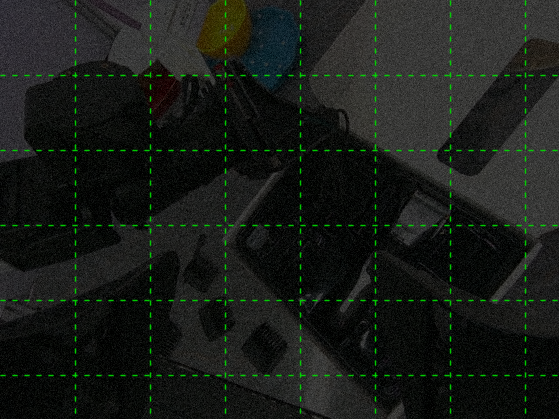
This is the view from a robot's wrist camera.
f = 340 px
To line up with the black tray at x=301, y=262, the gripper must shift right.
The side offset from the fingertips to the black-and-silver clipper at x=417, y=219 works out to 14.9cm right.
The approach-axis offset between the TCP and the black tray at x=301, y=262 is 13.4cm.
